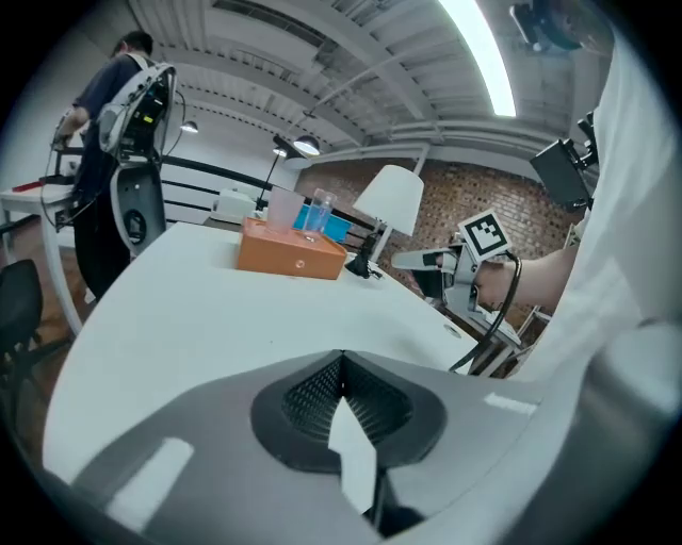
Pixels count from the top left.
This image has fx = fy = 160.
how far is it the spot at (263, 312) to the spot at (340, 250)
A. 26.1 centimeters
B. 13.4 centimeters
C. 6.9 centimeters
A
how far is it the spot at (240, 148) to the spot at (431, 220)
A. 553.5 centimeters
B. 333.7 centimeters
A
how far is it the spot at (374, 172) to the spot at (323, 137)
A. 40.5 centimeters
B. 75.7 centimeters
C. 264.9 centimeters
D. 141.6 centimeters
C
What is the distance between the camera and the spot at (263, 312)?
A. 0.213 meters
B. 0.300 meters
A
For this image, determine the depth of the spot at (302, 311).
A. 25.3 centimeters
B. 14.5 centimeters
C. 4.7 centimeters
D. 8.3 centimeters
A
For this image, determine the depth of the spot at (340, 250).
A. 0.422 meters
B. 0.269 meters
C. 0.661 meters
A
